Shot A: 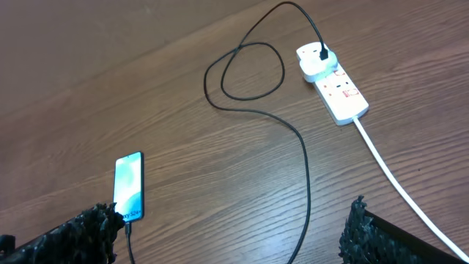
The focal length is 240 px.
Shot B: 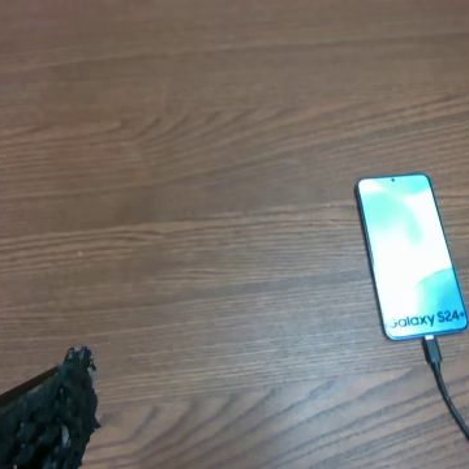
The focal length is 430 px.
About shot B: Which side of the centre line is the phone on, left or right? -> Right.
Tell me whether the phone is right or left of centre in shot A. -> Left.
